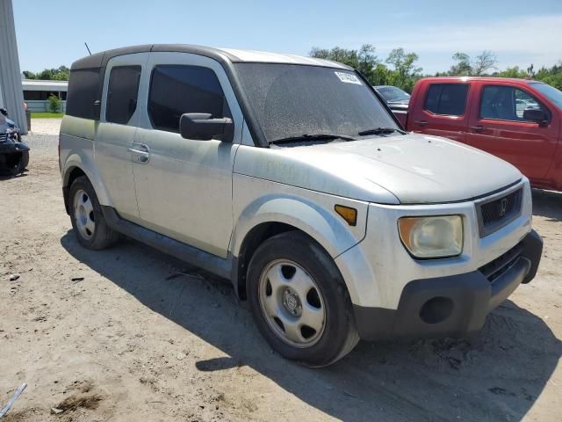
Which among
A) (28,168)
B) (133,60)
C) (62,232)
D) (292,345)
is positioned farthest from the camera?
(28,168)

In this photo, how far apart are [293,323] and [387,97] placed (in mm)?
11794

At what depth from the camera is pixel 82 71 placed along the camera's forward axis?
5.09 metres

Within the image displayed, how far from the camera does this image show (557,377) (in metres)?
3.04

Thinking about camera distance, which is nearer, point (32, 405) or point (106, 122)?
point (32, 405)

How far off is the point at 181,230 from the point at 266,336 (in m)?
1.14

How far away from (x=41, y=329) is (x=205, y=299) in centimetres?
125

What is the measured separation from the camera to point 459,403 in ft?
9.18

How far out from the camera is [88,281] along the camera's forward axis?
4430mm

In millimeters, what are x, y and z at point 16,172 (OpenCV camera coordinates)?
(-5153, -744, 9406)

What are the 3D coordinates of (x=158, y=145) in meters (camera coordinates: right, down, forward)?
(-0.99, -0.53, 3.90)

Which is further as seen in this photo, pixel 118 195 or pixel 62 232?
pixel 62 232

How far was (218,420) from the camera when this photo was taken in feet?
8.66

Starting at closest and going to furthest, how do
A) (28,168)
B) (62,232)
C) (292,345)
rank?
(292,345) < (62,232) < (28,168)

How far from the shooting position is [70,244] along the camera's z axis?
17.8ft

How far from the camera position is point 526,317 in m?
3.79

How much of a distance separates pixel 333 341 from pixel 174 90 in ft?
7.73

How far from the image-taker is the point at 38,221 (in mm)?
6320

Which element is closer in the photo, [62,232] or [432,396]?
[432,396]

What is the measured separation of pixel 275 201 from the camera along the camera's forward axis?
9.93 ft

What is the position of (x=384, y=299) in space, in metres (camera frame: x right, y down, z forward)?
(0.56, 0.48, 2.61)

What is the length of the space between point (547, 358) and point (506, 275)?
734 millimetres

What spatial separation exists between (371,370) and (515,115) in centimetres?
569
